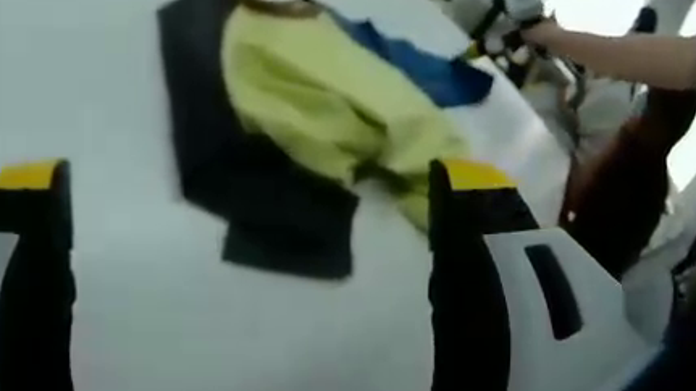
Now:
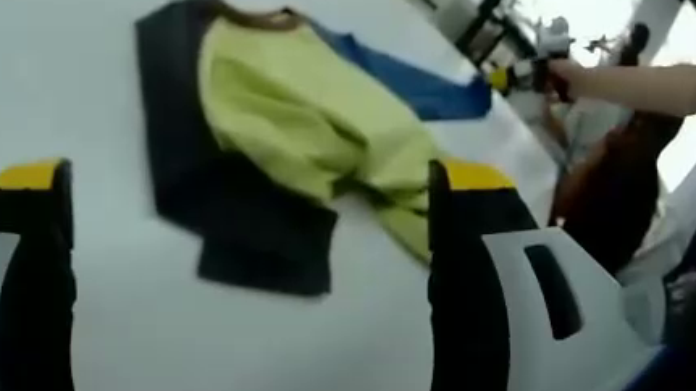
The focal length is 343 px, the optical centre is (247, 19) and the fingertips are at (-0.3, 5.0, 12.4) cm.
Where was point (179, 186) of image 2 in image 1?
[203, 170]
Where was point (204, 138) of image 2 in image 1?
[229, 122]
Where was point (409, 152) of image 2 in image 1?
[427, 138]
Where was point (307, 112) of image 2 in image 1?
[329, 97]
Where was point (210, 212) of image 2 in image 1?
[235, 195]
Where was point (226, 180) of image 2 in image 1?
[251, 163]
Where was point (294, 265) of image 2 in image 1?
[317, 248]
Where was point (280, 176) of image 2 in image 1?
[303, 160]
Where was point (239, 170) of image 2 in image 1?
[264, 154]
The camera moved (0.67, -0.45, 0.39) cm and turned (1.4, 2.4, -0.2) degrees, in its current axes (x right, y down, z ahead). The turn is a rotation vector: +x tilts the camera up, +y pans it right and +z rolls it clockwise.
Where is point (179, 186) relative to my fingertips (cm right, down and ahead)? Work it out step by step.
Same point in image 1: (203, 170)
Lens distortion: too large to triangulate
Depth ~ 18.4 cm
Right of the camera ~ -4.1 cm
Down from the camera ~ 9.9 cm
From the fingertips = (right, down, depth) - fingertips = (-4.1, 9.9, 18.4) - (-0.3, 5.0, 12.4) = (-3.8, 4.9, 6.0) cm
Between the fingers? no
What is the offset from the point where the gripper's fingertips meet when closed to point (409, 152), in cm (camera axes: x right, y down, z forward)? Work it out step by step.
Same point in image 1: (427, 138)
Lens distortion: too large to triangulate
Depth ~ 25.8 cm
Right of the camera ~ 14.0 cm
Down from the camera ~ 11.5 cm
From the fingertips = (right, down, depth) - fingertips = (14.0, 11.5, 25.8) - (-0.3, 5.0, 12.4) = (14.3, 6.5, 13.4) cm
Between the fingers? no
